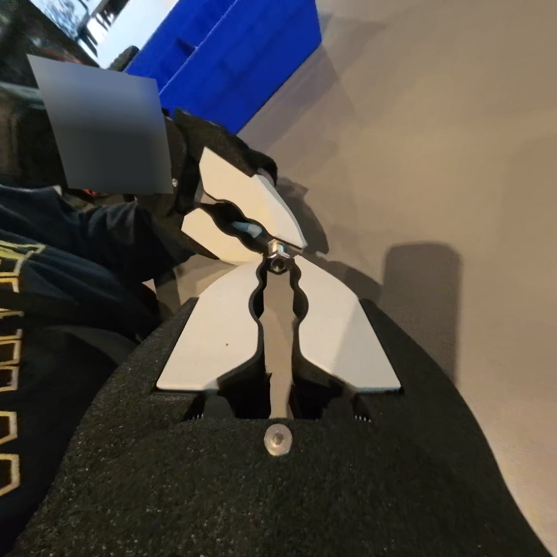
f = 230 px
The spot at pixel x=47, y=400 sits 6 in from the camera.
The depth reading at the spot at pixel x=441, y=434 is 2 in.
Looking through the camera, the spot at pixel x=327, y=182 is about 10 in away.
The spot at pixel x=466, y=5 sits 9 in from the camera.
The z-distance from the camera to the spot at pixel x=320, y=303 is 4 in.
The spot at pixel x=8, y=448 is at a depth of 5 in.
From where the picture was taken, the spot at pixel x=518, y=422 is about 5 in away.
